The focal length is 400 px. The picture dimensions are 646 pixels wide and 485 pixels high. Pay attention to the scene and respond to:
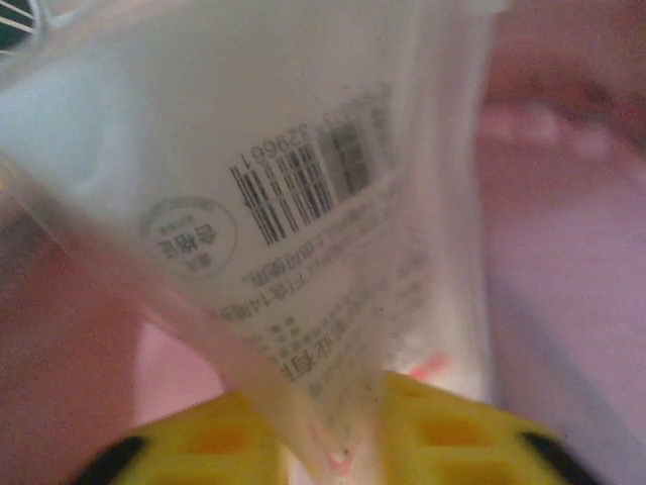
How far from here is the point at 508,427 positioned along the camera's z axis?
0.211 feet

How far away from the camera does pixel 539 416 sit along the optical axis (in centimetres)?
13.8

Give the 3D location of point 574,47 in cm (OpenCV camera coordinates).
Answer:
(8.5, -6.7, 13.3)

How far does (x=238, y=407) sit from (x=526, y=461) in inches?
1.88

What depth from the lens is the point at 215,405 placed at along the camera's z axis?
7.5 centimetres

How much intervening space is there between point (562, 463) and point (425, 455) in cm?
1.9

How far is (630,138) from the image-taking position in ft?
0.426

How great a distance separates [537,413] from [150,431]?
5.11 inches

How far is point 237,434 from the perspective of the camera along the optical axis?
68 mm

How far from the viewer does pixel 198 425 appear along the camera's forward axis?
7.1cm

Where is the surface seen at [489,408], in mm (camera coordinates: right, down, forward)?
(30, 29, 70)

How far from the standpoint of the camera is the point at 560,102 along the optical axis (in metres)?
0.142

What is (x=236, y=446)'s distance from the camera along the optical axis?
0.214ft

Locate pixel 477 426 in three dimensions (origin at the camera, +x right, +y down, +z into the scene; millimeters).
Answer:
(27, 31, 68)

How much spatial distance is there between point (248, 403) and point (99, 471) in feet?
0.086

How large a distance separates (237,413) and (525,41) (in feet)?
0.510

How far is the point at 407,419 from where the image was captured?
0.068 m
